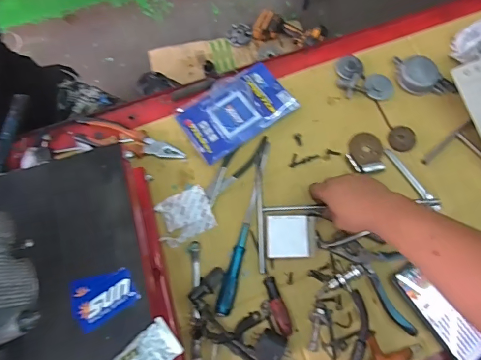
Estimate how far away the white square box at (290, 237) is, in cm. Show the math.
Endpoints: (265, 236), (315, 236)
Real span: about 8.1 cm
Span in pixels = 315 - 265 = 50 px
Focal length: about 390 px
Distance = focal length * real span / span in pixels = 390 * 8.1 / 50 = 63.2 cm
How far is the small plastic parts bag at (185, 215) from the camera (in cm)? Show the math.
Endpoints: (162, 239), (214, 214)
Real span: about 9.7 cm
Span in pixels = sqrt((214 - 162)^2 + (239 - 214)^2) = 58 px
Distance = focal length * real span / span in pixels = 390 * 9.7 / 58 = 65.2 cm
